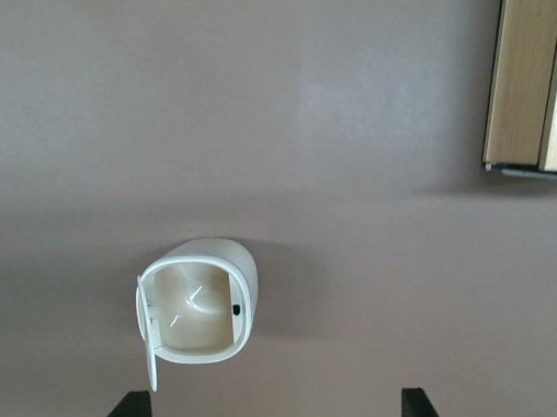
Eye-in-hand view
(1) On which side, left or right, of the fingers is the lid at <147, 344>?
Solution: Left.
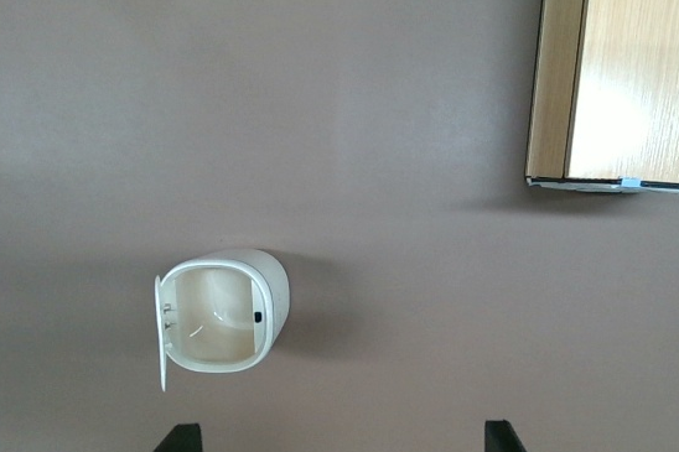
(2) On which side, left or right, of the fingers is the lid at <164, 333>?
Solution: Left.
